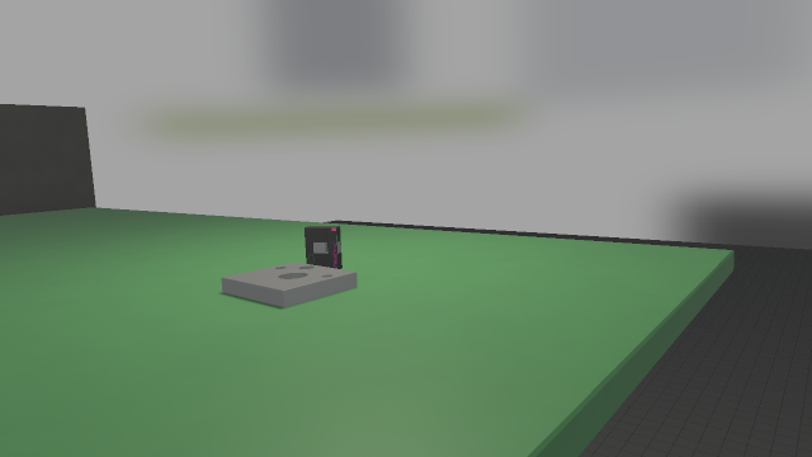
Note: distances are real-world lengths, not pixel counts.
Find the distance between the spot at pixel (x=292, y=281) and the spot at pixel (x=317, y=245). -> 14cm
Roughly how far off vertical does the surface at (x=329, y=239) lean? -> 0 deg
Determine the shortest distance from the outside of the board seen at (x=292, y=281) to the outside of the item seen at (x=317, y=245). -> 3cm
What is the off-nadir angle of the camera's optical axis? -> 82 deg
